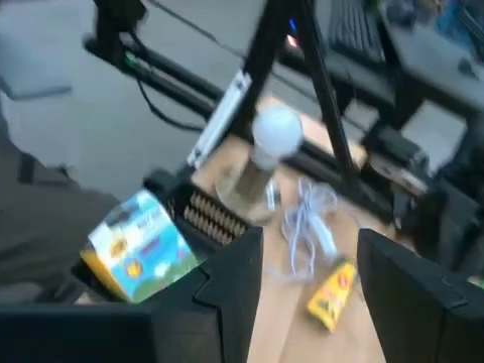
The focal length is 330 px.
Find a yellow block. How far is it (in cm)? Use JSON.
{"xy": [331, 290], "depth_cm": 39.3}
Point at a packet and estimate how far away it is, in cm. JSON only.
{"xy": [142, 247], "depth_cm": 28.1}
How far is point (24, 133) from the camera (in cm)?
131.0
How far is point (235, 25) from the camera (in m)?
2.890
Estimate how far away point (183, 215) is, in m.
0.387
